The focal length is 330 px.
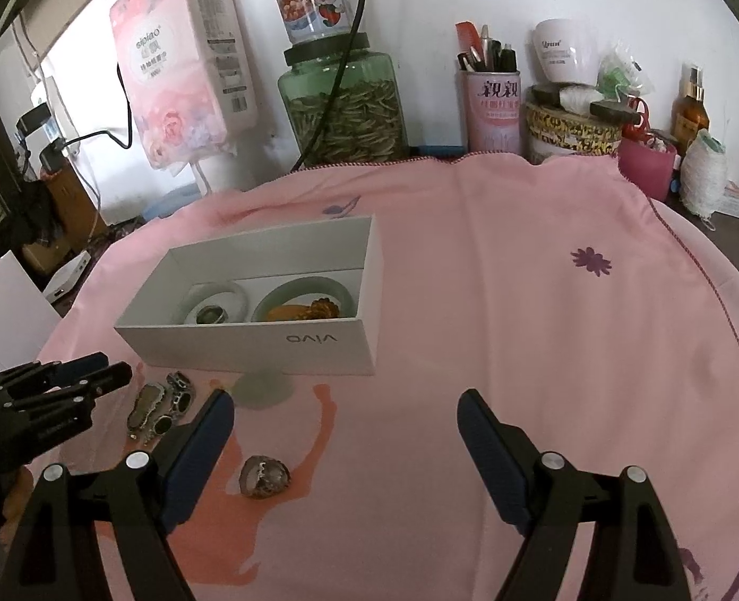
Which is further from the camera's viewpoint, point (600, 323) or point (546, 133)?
point (546, 133)

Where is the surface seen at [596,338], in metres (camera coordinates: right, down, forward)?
(0.139, 0.022, 0.162)

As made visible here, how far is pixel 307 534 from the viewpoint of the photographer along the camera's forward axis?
120mm

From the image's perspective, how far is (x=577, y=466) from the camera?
11.7cm

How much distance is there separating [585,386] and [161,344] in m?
0.26

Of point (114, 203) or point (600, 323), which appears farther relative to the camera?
point (114, 203)

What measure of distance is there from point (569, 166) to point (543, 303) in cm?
15.6

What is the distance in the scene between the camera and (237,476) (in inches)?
5.71

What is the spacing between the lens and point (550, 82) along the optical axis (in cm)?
24.6

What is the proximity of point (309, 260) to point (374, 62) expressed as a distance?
0.630ft

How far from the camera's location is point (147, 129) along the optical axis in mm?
274

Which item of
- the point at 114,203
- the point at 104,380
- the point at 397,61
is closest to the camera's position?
the point at 104,380

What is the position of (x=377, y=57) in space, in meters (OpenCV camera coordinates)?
(0.012, -0.221, 0.238)

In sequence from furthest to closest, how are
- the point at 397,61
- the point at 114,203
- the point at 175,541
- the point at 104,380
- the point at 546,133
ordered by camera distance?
the point at 114,203 → the point at 397,61 → the point at 546,133 → the point at 104,380 → the point at 175,541

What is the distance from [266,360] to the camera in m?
0.18

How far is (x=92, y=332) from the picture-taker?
0.858 feet

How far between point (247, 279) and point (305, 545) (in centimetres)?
20.9

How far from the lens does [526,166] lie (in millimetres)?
260

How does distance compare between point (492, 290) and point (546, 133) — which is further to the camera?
point (546, 133)

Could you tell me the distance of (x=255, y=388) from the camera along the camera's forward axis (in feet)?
0.60

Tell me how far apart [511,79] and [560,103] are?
5.5 cm

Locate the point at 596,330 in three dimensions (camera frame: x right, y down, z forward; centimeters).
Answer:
(14.1, 1.7, 16.5)

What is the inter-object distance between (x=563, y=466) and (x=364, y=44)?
0.33 metres
